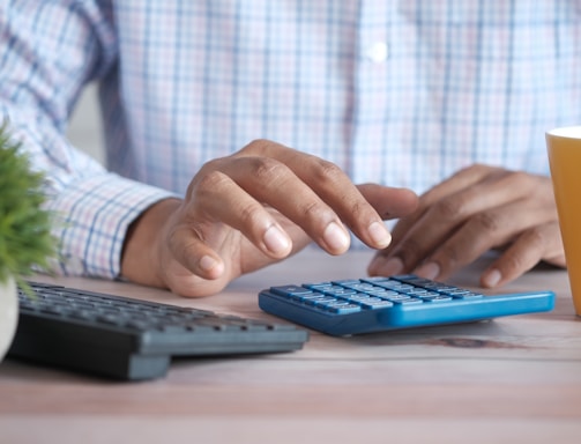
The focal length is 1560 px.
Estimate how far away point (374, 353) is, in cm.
72.6
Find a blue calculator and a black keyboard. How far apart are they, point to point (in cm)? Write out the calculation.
Blue calculator: at (390, 304), depth ≈ 75.3 cm
Black keyboard: at (133, 333), depth ≈ 65.2 cm
Offset across the image ≈ 11.4 cm
Depth offset = 75.3 - 65.2 = 10.1 cm
Straight-line distance = √(offset across the image² + depth offset²) = √(11.4² + 10.1²) = 15.2 cm
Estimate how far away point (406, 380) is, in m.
0.68
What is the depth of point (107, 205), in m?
1.03
